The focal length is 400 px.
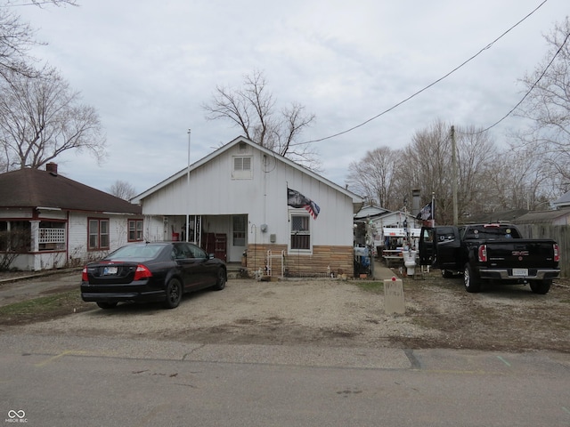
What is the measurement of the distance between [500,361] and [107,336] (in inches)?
232

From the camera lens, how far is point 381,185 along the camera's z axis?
183 ft

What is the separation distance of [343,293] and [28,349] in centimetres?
721

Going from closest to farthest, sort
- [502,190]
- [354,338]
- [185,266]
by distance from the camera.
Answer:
[354,338] < [185,266] < [502,190]

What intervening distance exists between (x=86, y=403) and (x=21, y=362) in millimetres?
1978

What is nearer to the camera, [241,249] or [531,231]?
[531,231]

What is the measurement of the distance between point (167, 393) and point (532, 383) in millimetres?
3964

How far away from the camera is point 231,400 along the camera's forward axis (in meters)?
4.02

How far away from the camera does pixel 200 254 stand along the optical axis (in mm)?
10438

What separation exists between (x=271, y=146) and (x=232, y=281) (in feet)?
82.5

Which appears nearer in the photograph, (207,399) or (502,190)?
(207,399)

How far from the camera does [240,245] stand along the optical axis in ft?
56.9

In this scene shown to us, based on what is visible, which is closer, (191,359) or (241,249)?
(191,359)

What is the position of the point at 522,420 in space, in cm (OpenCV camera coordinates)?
(210, 183, 355)

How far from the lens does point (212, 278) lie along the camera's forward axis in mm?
10750

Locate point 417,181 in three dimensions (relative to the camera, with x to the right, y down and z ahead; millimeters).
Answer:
(13724, -3281, 41781)

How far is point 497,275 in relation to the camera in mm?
9570

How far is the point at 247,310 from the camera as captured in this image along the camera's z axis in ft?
28.4

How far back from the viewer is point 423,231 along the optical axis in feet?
48.0

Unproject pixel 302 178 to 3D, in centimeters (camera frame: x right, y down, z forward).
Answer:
(61, -124, 1414)

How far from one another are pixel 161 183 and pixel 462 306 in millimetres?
10756

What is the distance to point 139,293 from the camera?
7965 mm

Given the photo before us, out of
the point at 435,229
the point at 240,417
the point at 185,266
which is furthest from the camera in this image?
the point at 435,229
